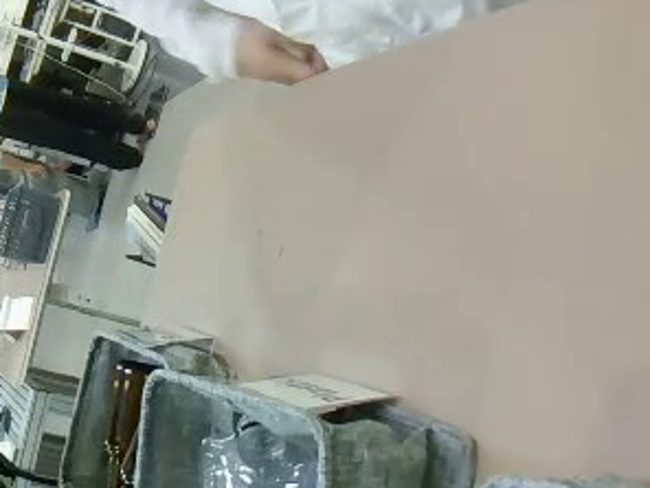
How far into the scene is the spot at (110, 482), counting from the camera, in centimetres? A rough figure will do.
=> About 92 cm.
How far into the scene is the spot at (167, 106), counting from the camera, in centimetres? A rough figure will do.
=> About 425 cm.
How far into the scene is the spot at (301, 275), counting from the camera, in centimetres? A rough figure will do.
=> About 73 cm.
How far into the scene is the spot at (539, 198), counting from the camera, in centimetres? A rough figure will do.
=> About 49 cm.
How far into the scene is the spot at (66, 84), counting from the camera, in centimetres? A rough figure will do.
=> About 440 cm.
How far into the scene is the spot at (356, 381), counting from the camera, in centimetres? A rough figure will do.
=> About 61 cm.
